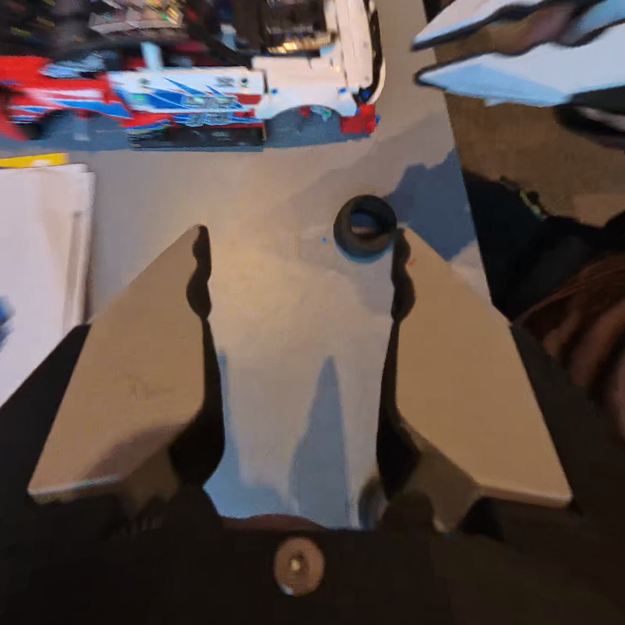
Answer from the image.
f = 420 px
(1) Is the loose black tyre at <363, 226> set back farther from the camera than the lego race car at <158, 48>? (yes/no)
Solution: yes
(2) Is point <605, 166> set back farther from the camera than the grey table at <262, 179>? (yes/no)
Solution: yes
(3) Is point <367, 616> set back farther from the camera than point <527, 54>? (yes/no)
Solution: no
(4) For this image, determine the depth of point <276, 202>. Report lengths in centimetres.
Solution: 31.1
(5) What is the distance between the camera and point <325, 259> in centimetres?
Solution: 31.2
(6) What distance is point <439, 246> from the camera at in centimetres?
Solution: 32.8
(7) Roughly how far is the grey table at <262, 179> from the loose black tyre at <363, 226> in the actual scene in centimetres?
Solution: 8.5
